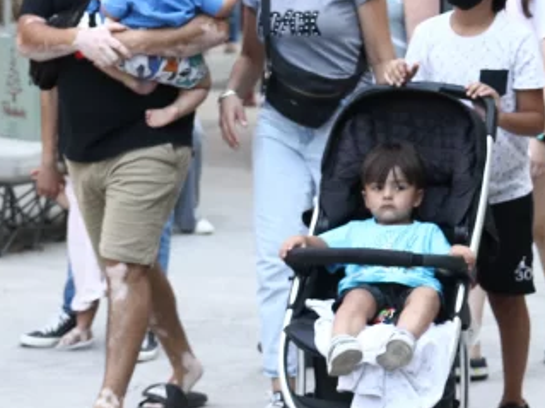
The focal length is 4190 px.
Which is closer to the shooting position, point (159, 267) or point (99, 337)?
point (159, 267)

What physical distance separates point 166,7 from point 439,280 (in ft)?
5.18

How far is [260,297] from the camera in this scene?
13216mm

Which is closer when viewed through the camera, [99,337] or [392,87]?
[392,87]

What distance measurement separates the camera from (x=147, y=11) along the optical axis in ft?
41.4

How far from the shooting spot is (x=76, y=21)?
12.9 m

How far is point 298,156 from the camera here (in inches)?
518

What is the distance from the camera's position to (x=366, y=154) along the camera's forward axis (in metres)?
12.1

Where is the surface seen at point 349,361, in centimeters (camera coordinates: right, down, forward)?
(20, 41, 1093)

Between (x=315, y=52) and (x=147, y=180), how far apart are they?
0.66 metres

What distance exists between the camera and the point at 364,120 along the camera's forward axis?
12214mm

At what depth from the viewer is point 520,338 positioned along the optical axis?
12.8 metres

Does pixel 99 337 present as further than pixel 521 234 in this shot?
Yes

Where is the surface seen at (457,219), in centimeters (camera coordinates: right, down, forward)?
(52, 4, 1191)

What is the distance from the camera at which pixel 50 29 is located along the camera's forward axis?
12864mm

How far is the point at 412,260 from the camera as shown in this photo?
11.2 m

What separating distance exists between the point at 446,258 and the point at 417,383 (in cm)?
38

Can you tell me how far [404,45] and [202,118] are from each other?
16.9 meters

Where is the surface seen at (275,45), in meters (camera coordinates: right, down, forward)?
(0.01, -0.49, 13.01)

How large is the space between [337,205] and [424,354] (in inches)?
38.3

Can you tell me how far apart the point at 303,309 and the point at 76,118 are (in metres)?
1.57
